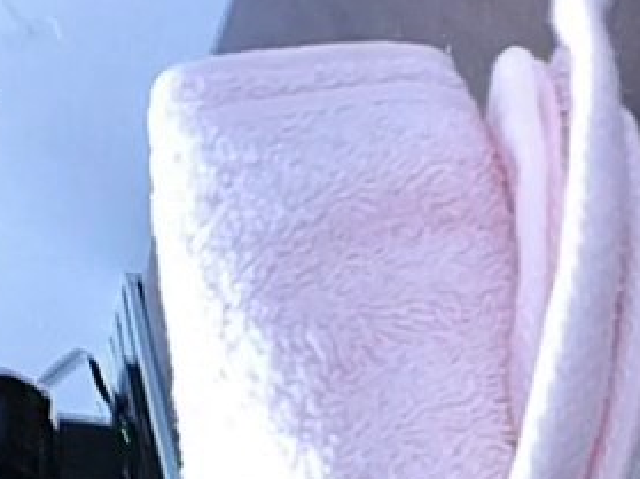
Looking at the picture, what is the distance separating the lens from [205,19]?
2.130 ft

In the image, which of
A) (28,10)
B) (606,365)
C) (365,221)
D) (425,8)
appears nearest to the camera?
(606,365)

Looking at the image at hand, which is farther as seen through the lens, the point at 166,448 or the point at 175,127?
the point at 166,448

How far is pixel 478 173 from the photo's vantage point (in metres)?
0.111

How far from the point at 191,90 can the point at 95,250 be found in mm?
619

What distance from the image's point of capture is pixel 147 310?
656mm

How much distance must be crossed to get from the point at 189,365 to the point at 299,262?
0.023 metres

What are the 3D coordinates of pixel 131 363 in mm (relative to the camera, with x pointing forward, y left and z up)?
(644, 161, -103)

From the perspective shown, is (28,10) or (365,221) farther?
(28,10)

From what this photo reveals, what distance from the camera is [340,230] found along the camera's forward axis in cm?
10.7

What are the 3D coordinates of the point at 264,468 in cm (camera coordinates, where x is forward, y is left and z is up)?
(9.4, 0.7, -2.8)

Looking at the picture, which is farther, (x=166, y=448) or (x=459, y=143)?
(x=166, y=448)

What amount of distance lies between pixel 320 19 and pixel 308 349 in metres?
0.333

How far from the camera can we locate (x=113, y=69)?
25.56 inches

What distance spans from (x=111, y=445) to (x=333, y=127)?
489 mm

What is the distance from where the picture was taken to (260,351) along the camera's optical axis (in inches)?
3.87

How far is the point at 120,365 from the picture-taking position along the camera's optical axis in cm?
69.1

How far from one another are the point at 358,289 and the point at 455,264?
0.013 metres

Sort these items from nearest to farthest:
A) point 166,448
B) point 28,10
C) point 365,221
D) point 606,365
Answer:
1. point 606,365
2. point 365,221
3. point 166,448
4. point 28,10

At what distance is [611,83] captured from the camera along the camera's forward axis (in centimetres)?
9.7

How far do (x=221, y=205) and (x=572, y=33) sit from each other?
56 mm

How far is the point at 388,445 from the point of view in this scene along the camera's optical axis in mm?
87

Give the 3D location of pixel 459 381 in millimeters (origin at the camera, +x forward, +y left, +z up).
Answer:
(92, -17, -17)
